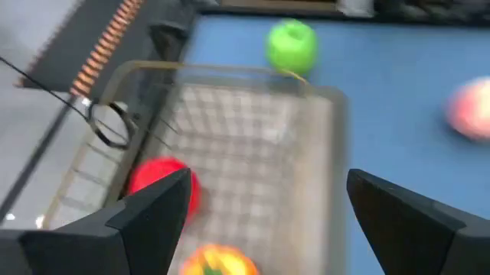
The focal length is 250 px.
Operator: Seen from the camera, to align the gripper with the apple at pixel [153, 170], should I move the gripper right or left?
Robot: left
Operator: Suppose the left side of the image were blacked out. Would the apple at pixel [153, 170] be hidden?
Robot: yes
Operator: If the screen darkens row by row starting at the top, which of the fruit at pixel [218, 259] or the apple at pixel [153, 170] goes dark first?
Robot: the apple
